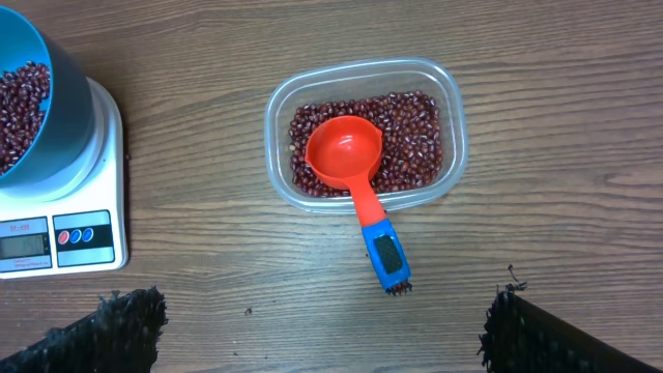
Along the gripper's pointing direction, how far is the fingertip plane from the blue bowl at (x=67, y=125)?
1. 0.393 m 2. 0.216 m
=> 2
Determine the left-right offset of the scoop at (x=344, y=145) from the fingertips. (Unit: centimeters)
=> Right 1.3 cm
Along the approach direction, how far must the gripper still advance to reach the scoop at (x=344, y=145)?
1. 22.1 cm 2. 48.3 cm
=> 1
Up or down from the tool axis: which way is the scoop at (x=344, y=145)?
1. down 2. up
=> 1
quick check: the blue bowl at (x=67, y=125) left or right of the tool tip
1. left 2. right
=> 1
